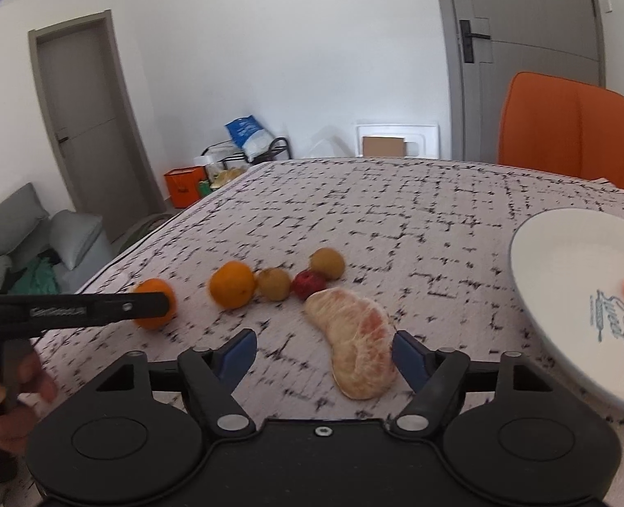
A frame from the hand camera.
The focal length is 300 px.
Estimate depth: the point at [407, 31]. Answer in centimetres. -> Approximately 120.5 centimetres.
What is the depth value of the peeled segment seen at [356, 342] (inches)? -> Roughly 6.6 inches from the viewpoint.
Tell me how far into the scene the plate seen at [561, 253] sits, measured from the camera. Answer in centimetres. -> Depth: 18.7 centimetres.
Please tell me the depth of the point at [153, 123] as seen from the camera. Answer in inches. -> It's roughly 89.5 inches from the lens.
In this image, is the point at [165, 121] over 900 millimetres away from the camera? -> Yes.
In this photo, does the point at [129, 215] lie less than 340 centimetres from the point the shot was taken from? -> Yes.
